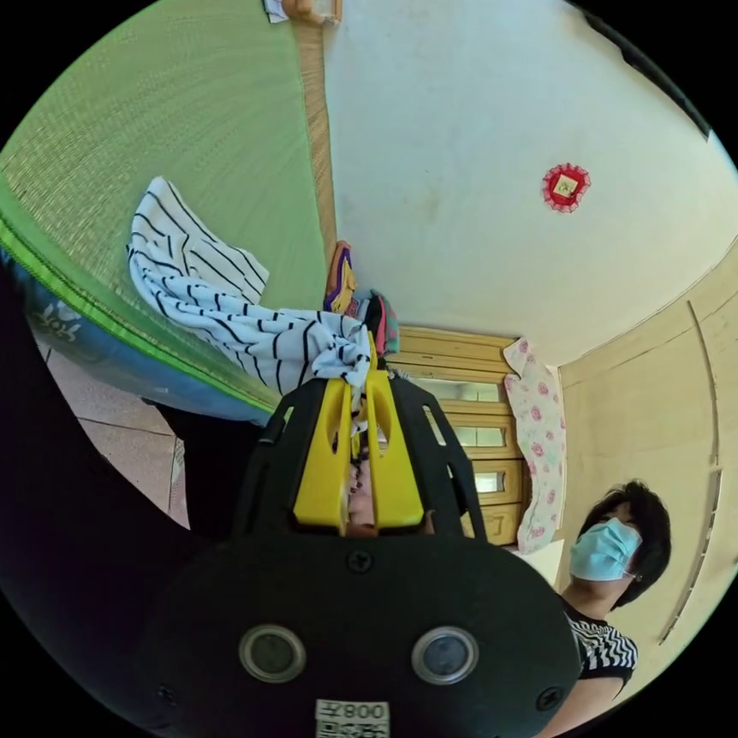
Prompt: What's the length of the vector from the surface at 507,292 to the surface at 436,369? Use m. A rough figure will do. Use a full sentence.
Response: The straight-line distance between the surface at 507,292 and the surface at 436,369 is 0.9 m.

Prompt: what is distance of the surface at 507,292 to the camera
Use m. A rough figure will do. Use a full sentence.
Response: The picture puts the surface at 507,292 at a depth of 1.7 m.

Prompt: Does the surface at 453,258 fall at a range of less than 0.8 m from the camera? Write 1 for yes and 0 for no.
Response: 0

Prompt: What is the true 3D distance from the surface at 469,431 to the surface at 490,498? Use m. A rough figure will do. Use a full sentence.
Response: Going straight from the surface at 469,431 to the surface at 490,498 covers 0.6 m.

Prompt: Could you check if the surface at 469,431 is closer to the camera than 1.4 m? Write 1 for yes and 0 for no.
Response: 0

Prompt: Quick one: the surface at 490,498 nearer the lens than the surface at 534,228? Write 1 for yes and 0 for no.
Response: 0

